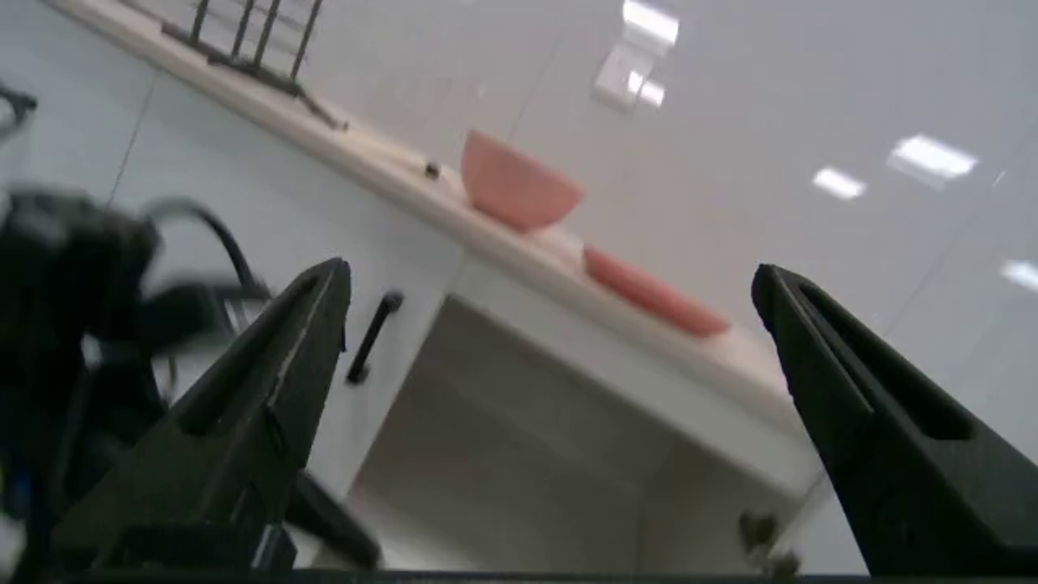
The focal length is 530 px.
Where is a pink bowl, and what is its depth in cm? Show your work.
Location: (516, 188)
Endpoints: (462, 161), (564, 216)
Span in the image = sqrt((564 - 462)^2 + (216 - 161)^2) = 116 px
Real span: about 12.1 cm
Depth = focal length * real span / span in the image = 530 * 12.1 / 116 = 55.3 cm
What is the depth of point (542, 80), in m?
1.04
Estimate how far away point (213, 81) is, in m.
0.52
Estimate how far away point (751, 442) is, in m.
0.45
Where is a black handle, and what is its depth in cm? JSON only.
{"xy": [391, 302], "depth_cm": 49.2}
